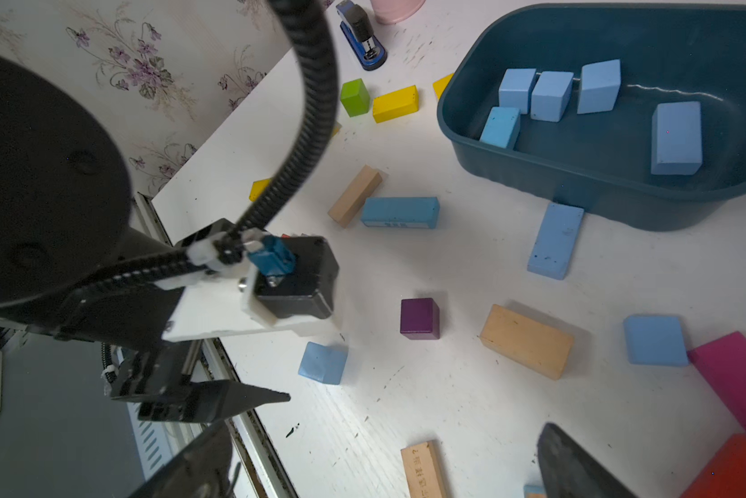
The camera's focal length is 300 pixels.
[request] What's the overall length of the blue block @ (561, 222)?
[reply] ~0.063 m
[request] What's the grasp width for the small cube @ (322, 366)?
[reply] ~0.040 m
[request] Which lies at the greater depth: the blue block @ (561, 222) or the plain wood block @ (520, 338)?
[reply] The blue block
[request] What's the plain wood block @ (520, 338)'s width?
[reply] ~0.032 m
